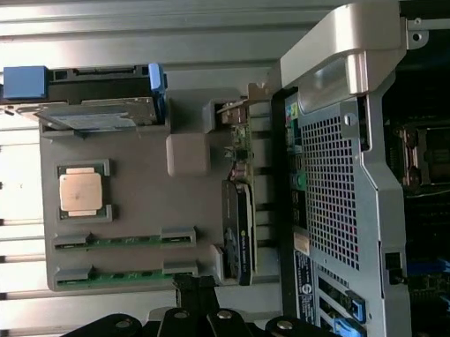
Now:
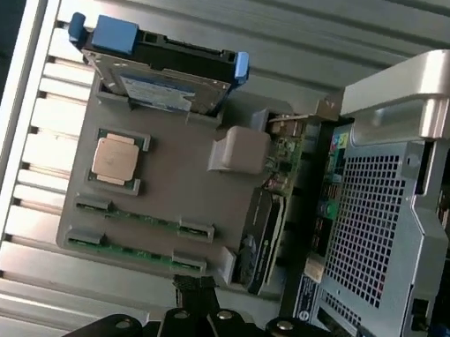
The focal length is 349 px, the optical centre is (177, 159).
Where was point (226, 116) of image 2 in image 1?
[175, 119]
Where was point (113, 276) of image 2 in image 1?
[113, 304]
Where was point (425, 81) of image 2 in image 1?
[339, 39]
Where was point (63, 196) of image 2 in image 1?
[42, 241]
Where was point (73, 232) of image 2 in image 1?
[60, 274]
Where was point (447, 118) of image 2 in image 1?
[369, 70]
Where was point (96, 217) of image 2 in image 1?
[78, 253]
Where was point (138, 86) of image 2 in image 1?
[73, 119]
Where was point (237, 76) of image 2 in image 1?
[154, 88]
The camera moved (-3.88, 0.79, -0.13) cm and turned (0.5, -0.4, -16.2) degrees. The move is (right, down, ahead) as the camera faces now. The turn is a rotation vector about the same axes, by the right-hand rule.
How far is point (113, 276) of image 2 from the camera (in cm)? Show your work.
Same point in image 1: (113, 304)
Lens distortion: small
With the camera's turn undone = (113, 304) rotated by (-0.5, 0.4, 16.2) degrees = (77, 284)
Parallax in x = 77 - 113 = -36 px
Pixels from centre = 77 - 177 = -100 px
Depth = (focal length * move right - pixels from centre * move ahead) / parallax = (349 * (-3.88) - (-100) * (-0.13)) / (-36) = (-1354.12 - 13) / (-36) = -1367.12 / (-36) = 38.0 cm
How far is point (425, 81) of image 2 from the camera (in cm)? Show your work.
Same point in image 1: (339, 39)
Lens distortion: small
With the camera's turn undone = (339, 39) rotated by (-0.5, 0.4, 16.2) degrees = (368, 92)
Parallax in x = 368 - 425 = -57 px
Pixels from centre = 368 - 177 = 191 px
Depth = (focal length * move right - pixels from centre * move ahead) / parallax = (349 * (-3.88) - 191 * (-0.13)) / (-57) = (-1354.12 - (-24.83)) / (-57) = -1329.29 / (-57) = 23.3 cm
